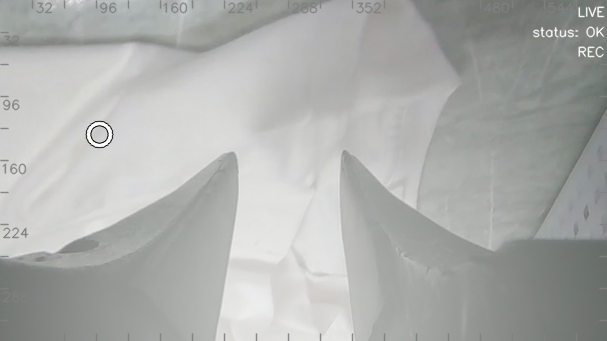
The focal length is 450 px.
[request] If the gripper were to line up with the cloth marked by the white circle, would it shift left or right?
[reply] left
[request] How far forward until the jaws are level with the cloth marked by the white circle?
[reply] 4.2 cm
